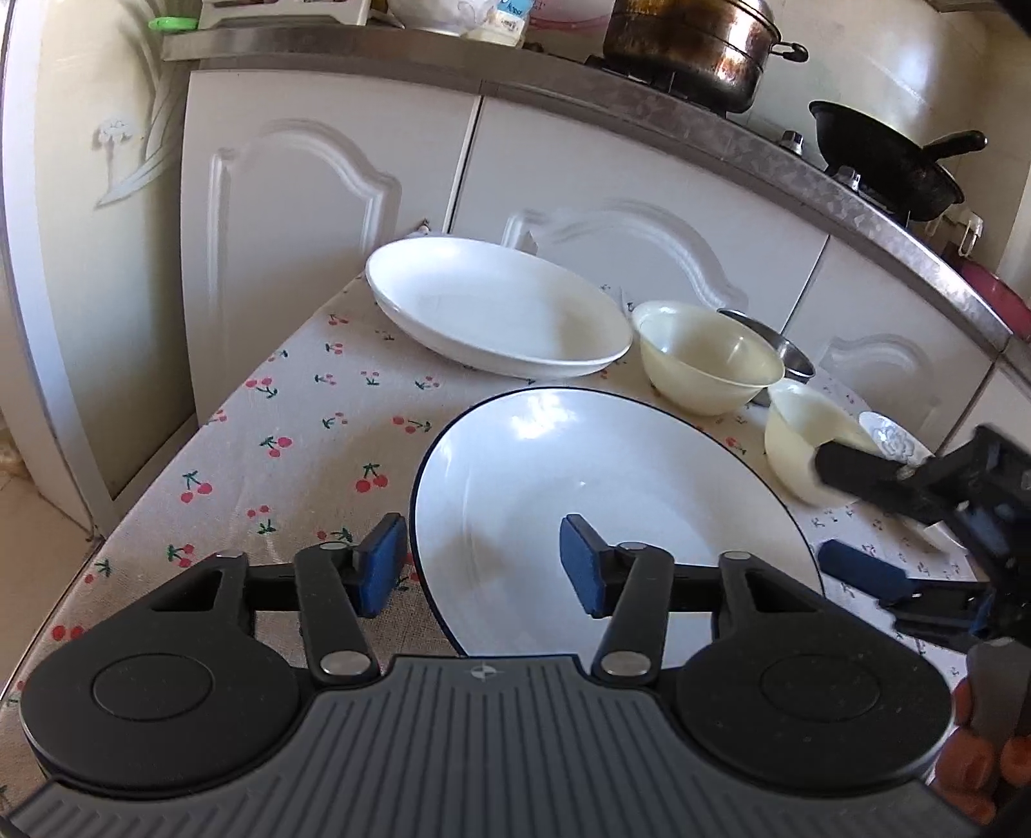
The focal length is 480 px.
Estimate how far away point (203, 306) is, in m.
0.596
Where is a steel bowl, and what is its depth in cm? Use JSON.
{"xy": [799, 368], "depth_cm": 33.2}
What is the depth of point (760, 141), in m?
0.354
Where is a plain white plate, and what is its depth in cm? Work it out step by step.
Pixel: (499, 309)
Opposite edges: (366, 271), (629, 346)
Size in the image = sqrt((629 - 366)^2 + (346 - 271)^2) = 273 px
Real size ≈ 16.4 cm
Depth = focal length * real size / size in the image = 480 * 16.4 / 273 = 28.8 cm
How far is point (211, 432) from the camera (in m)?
0.172
